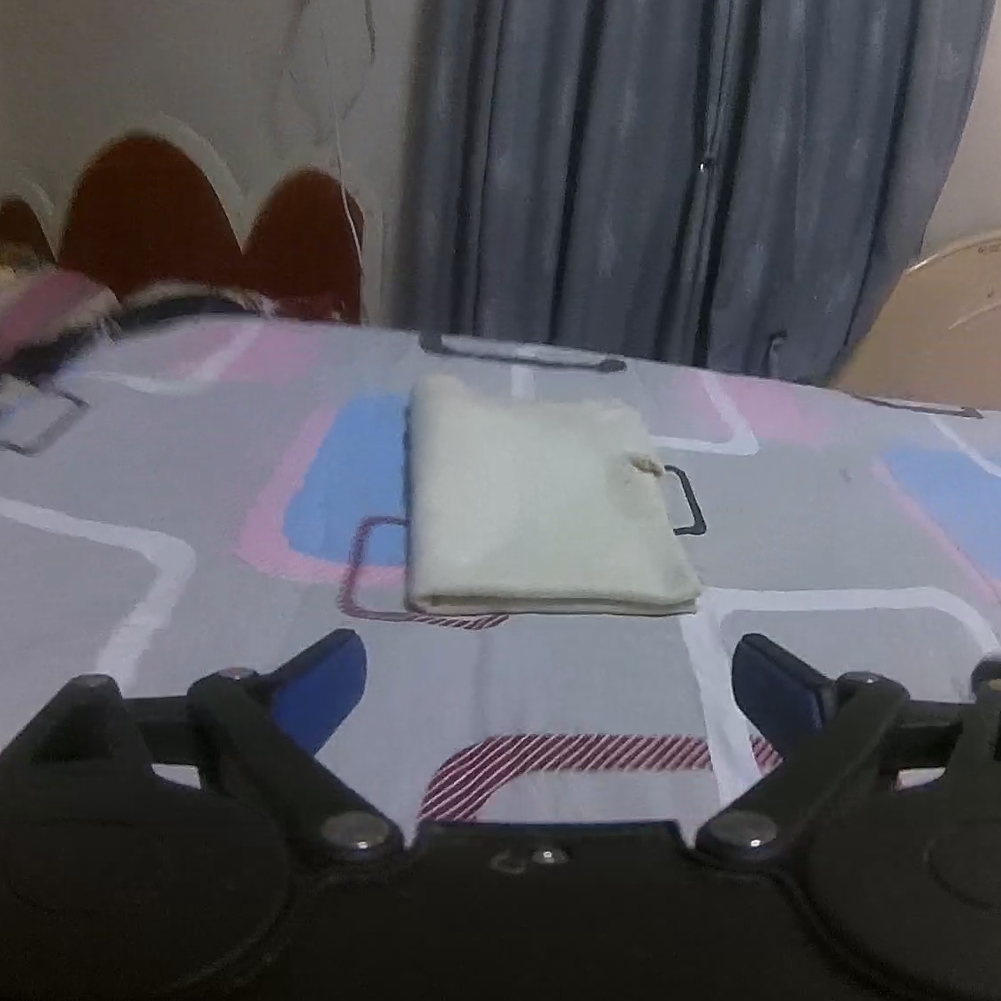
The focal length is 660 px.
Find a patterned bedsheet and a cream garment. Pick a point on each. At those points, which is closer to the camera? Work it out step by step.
Patterned bedsheet: pixel (126, 585), depth ≈ 34.7 cm
Cream garment: pixel (542, 505), depth ≈ 44.8 cm
Depths: 34.7 < 44.8
Closer to the camera: patterned bedsheet
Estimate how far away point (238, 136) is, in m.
1.447
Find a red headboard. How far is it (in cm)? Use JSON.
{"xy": [215, 231], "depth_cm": 151.0}
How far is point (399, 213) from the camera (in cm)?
156.2
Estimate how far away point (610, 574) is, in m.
0.407
